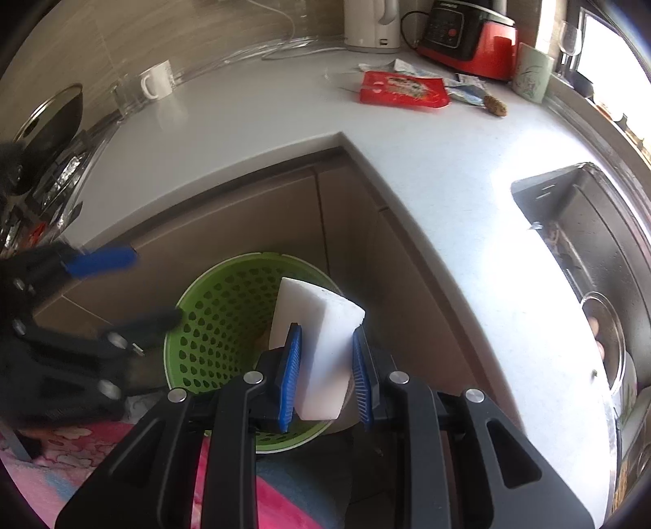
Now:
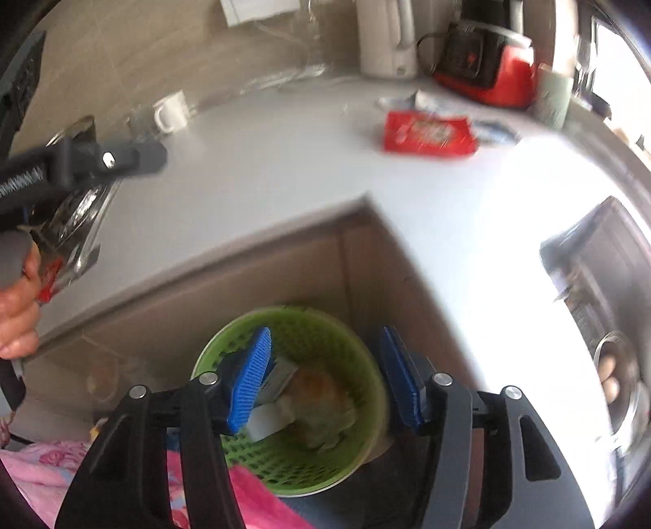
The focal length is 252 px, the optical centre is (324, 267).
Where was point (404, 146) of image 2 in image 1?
[379, 98]
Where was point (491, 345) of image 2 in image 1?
[467, 259]
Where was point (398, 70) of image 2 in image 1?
[380, 41]
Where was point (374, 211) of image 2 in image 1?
[348, 148]
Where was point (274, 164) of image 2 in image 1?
[255, 114]
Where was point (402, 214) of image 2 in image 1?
[374, 148]
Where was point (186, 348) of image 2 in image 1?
[164, 304]
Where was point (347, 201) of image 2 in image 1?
[323, 138]
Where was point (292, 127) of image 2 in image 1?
[274, 86]
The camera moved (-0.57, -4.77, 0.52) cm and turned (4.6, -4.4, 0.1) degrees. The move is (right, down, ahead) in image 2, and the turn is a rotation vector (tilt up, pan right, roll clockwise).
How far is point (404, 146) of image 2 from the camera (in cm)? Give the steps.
Same point in image 1: (379, 98)
Lens distortion: too large to triangulate
Estimated depth ~ 25.9 cm
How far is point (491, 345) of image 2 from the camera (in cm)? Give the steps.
Same point in image 1: (467, 259)
Lens distortion: too large to triangulate
Estimated depth ~ 13.8 cm
